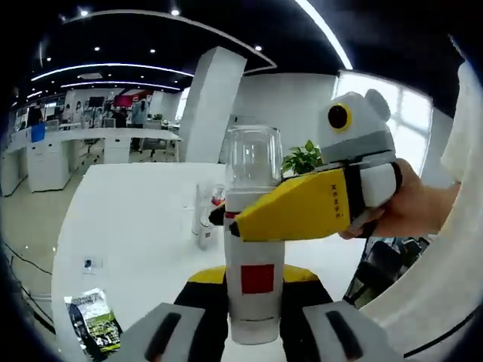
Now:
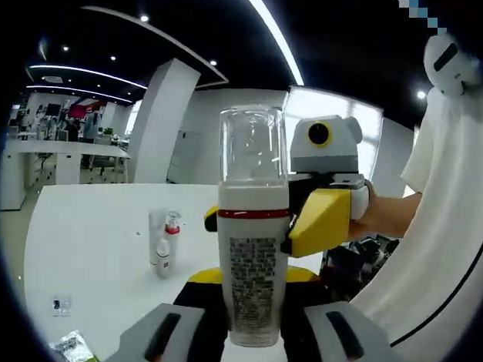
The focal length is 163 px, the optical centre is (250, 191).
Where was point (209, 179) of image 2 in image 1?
hidden
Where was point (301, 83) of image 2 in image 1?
[350, 68]
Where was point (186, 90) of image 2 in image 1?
[233, 76]
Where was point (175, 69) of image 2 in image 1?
[220, 57]
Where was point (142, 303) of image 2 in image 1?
[176, 269]
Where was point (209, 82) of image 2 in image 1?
[257, 67]
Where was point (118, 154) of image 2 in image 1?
[168, 137]
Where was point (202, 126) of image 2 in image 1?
[254, 111]
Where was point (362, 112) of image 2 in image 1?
[411, 99]
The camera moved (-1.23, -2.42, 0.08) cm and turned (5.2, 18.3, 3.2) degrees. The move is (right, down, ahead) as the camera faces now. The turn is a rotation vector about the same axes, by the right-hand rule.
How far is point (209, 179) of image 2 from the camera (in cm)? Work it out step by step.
In image 1: hidden, so can't triangulate
Depth by eye ≈ 312.6 cm
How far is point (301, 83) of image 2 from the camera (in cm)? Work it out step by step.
In image 1: (350, 68)
Lens distortion: too large to triangulate
Depth by eye ≈ 204.8 cm
